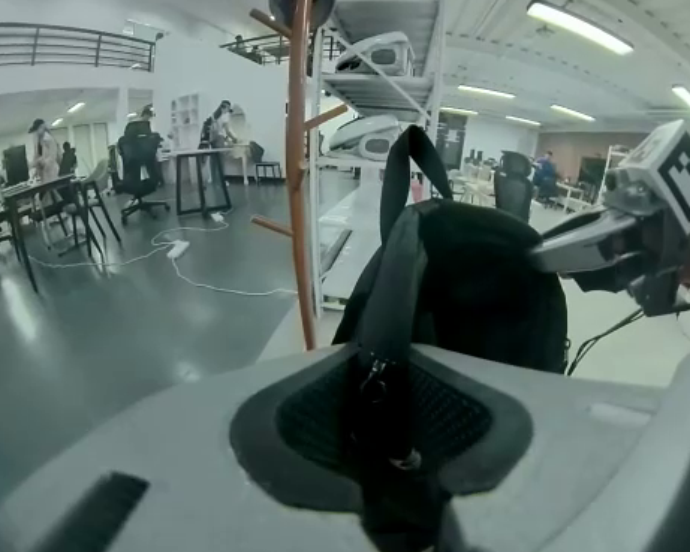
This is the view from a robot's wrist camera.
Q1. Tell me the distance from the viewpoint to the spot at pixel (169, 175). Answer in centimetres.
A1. 359.6 centimetres, roughly.

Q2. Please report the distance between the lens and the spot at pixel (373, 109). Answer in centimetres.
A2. Depth: 161.2 centimetres.

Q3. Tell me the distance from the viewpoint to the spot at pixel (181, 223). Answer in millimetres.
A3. That's 2249 millimetres.

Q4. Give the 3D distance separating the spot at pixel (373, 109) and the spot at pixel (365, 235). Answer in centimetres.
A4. approx 124.6 centimetres

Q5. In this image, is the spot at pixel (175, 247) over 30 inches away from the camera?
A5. yes

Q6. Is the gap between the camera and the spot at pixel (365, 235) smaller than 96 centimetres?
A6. no

